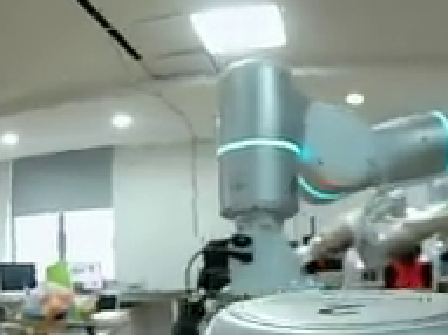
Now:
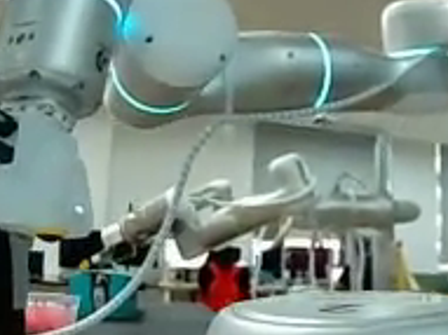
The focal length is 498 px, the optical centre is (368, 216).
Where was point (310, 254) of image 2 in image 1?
out of view
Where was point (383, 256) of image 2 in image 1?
out of view
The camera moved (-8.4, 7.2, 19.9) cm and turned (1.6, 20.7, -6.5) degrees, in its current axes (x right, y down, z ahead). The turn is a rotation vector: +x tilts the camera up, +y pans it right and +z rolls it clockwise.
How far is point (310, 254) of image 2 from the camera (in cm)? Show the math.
Match in image 1: out of view, so can't triangulate
Estimated depth ≈ 465.1 cm
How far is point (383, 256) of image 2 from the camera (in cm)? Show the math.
Match in image 1: out of view, so can't triangulate
Estimated depth ≈ 222.4 cm
